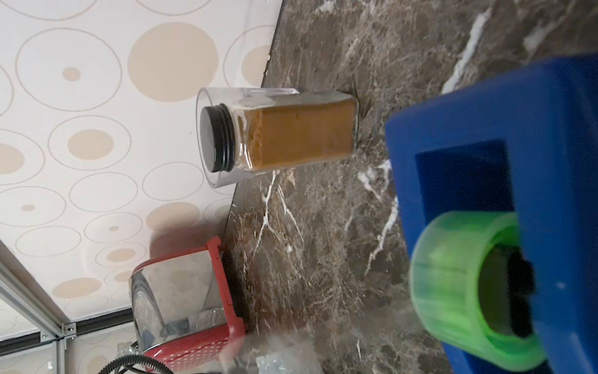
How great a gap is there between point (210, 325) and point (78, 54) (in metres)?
0.436

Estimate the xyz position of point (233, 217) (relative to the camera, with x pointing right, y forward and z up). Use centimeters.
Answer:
(-11.6, 59.7, -4.9)

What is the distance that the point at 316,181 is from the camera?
325mm

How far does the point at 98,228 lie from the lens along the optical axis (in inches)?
22.60

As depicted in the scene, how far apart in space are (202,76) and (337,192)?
0.228 meters

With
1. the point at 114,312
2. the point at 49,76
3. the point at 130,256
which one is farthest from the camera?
the point at 114,312

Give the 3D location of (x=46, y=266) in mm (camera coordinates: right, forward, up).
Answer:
(-493, 597, -145)

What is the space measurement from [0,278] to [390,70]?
66.4 centimetres

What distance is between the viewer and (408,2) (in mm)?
208

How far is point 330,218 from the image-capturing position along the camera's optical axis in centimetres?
31.5

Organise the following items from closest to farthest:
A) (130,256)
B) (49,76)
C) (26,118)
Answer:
(49,76), (26,118), (130,256)

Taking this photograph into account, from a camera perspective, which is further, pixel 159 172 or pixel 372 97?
pixel 159 172

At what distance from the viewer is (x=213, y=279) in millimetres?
614

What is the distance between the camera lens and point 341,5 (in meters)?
0.257

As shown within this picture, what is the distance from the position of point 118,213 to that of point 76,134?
0.649ft

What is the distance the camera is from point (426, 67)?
0.671 feet

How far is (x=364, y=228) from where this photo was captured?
0.274 meters

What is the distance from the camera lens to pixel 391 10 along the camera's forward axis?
21.8 centimetres

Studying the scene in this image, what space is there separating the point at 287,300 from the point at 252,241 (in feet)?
0.393

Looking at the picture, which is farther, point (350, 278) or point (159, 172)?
point (159, 172)

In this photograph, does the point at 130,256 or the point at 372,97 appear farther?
the point at 130,256

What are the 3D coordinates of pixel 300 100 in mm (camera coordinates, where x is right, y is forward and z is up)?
(-1, 245, 55)

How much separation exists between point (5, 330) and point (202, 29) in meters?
0.878
